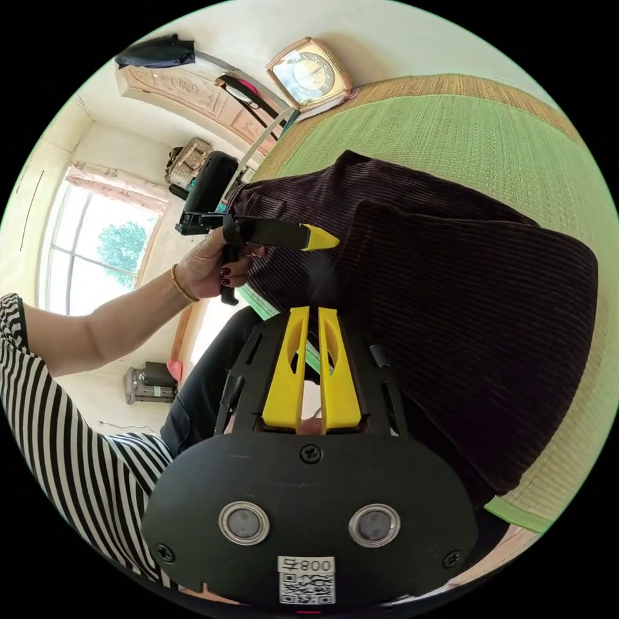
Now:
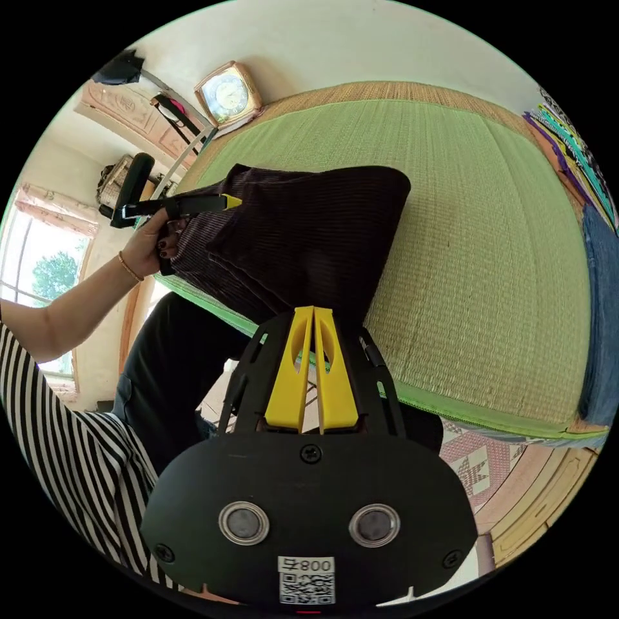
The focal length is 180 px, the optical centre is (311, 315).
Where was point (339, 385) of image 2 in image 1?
moved
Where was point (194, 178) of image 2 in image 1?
[276, 163]
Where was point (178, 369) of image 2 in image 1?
hidden
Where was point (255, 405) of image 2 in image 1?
on the gripper
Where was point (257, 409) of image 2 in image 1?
on the gripper
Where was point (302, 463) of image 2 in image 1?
on the gripper
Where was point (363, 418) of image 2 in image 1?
on the gripper
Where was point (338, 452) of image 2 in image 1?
on the gripper
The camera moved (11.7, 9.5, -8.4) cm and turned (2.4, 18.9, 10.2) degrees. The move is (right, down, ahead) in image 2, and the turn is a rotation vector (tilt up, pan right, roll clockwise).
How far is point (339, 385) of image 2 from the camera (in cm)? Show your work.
Same point in image 1: it moved, so can't triangulate
Estimated depth ≈ 7.2 cm
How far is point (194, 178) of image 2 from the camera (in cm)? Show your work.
Same point in image 1: (276, 163)
Lens distortion: too large to triangulate
Estimated depth ≈ 55.8 cm
